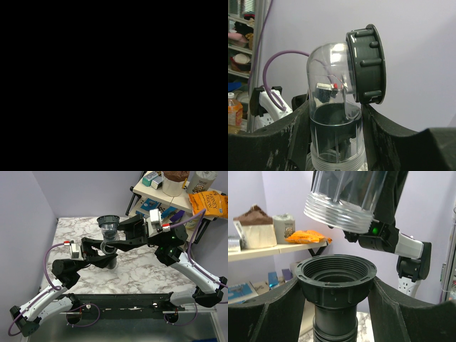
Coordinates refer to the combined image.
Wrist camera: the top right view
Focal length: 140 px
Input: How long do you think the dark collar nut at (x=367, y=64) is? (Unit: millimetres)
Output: Around 56 millimetres long.
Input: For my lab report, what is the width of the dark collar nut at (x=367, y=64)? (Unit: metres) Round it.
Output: Something like 0.02 metres.
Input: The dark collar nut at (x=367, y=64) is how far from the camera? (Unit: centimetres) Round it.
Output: Estimated at 10 centimetres.
